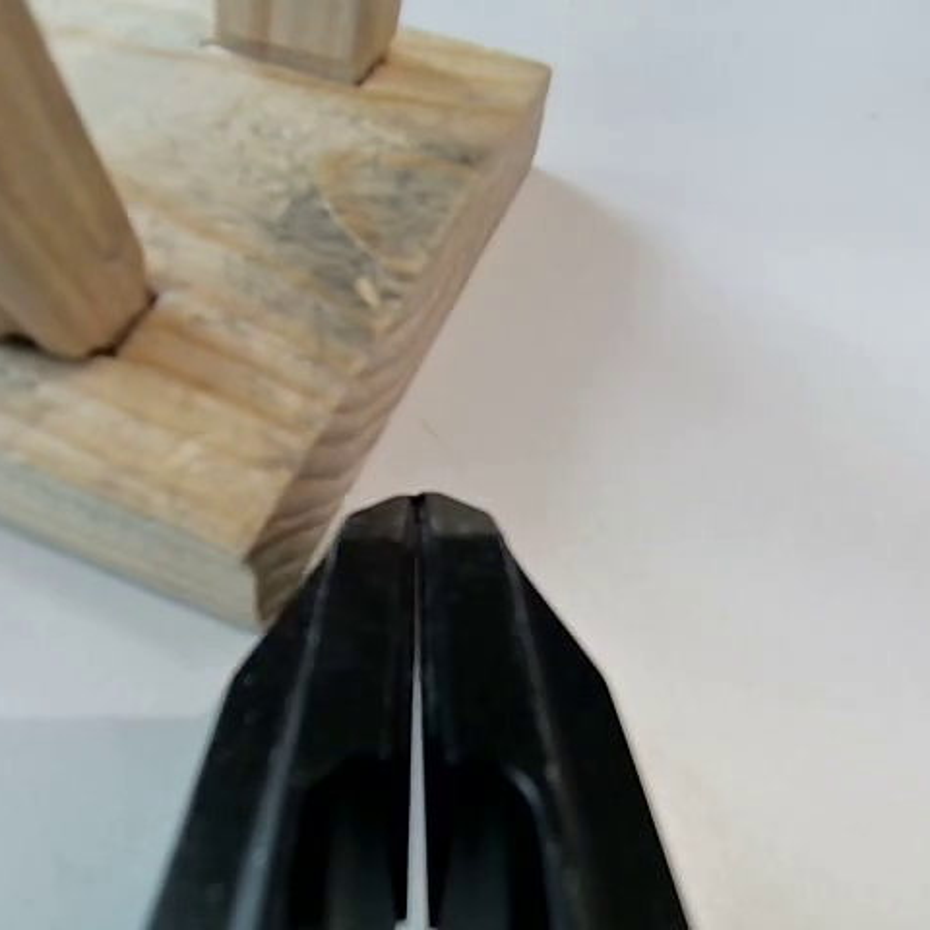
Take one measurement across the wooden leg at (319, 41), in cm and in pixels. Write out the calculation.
True span ≈ 3.5 cm
Opposite edges: (219, 41), (390, 41)
Span in the image = 390 − 219 = 171 px
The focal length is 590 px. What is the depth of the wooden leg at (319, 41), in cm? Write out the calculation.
Distance = focal length × true span / span in the image = 590 × 3.5 / 171 = 12.1 cm
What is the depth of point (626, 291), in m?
0.131
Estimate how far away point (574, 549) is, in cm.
9.9
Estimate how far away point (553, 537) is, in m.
0.099
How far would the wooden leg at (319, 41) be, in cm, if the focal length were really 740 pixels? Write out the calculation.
Distance = focal length × true span / span in the image = 740 × 3.5 / 171 = 15.1 cm
